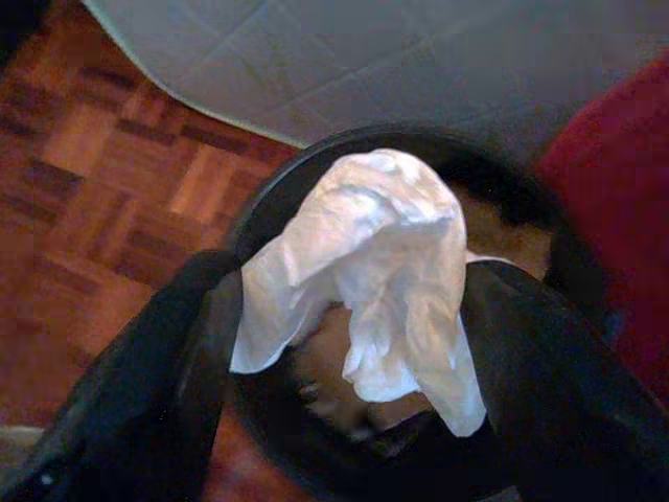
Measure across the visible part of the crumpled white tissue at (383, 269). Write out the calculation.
Actual size ≈ 6.3 cm
Edge pixels: (351, 384), (415, 157)
Apparent size = sqrt((415 - 351)^2 + (384 - 157)^2) = 236 px
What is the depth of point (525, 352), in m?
0.07
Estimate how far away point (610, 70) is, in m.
0.31
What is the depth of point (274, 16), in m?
0.40
